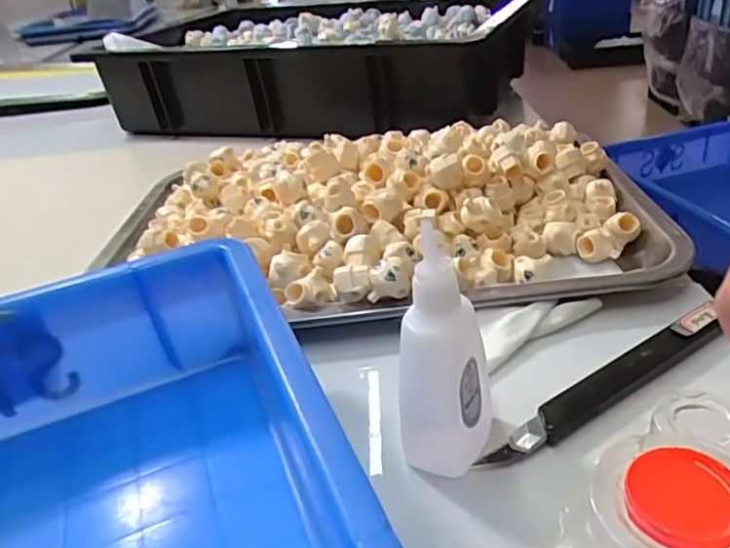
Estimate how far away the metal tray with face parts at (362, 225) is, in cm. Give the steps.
Opposite edges: (108, 244), (646, 194)
Real size across the line of sight ~ 35.7 cm
Apparent size = sqrt((646 - 108)**2 + (244 - 194)**2) = 540 px
Focal length ~ 600 px
Depth = focal length * real size / apparent size = 600 * 35.7 / 540 = 39.7 cm
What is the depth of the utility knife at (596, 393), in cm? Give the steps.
Opposite edges: (484, 465), (713, 314)
Real size across the line of sight ~ 11.9 cm
Apparent size = sqrt((713 - 484)**2 + (465 - 314)**2) = 274 px
Depth = focal length * real size / apparent size = 600 * 11.9 / 274 = 26.1 cm
